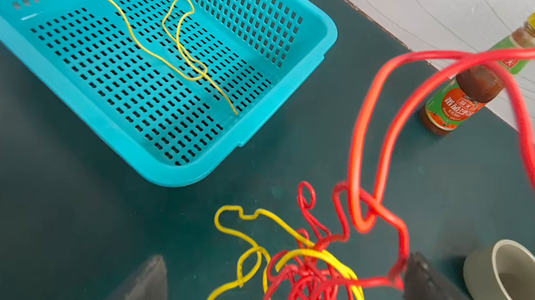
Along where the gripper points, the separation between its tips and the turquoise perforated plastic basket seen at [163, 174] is 96 mm.
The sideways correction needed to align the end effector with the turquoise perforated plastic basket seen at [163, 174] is 79 mm left.
